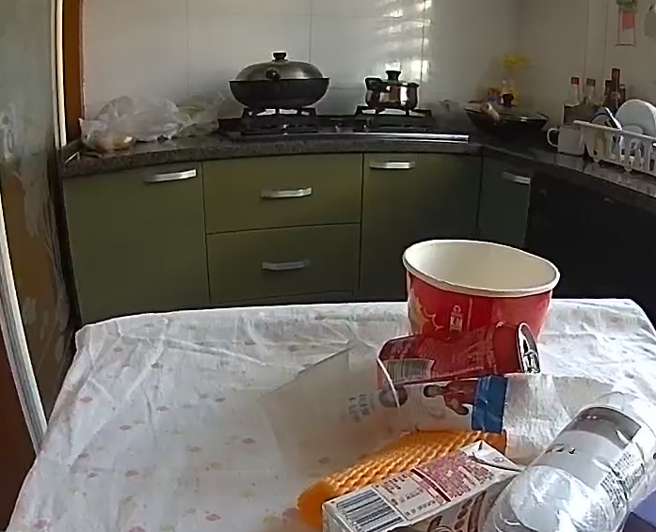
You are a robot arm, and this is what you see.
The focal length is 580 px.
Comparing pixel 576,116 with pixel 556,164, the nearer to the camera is pixel 556,164.
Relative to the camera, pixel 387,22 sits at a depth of 2.10 m.
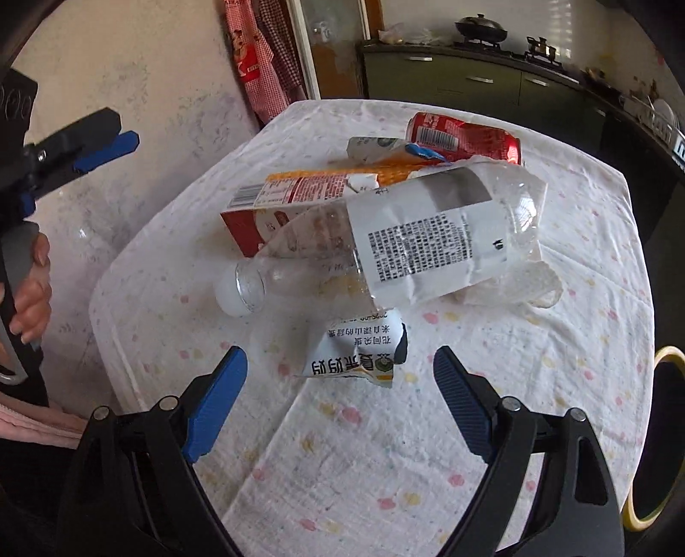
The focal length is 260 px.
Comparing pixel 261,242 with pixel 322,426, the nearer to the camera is pixel 322,426.
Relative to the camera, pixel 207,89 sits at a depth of 0.72 m.
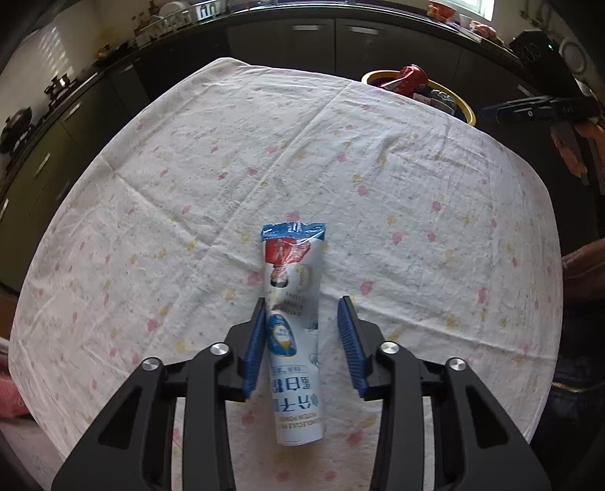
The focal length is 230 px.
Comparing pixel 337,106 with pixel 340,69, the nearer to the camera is pixel 337,106.
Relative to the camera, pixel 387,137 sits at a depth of 0.19 m.
